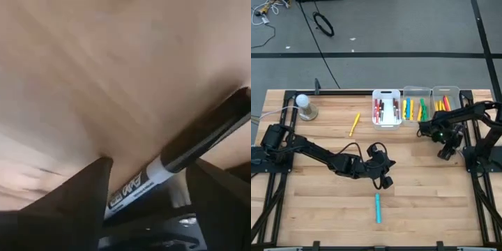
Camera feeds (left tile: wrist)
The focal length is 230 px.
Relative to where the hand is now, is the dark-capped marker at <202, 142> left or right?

right

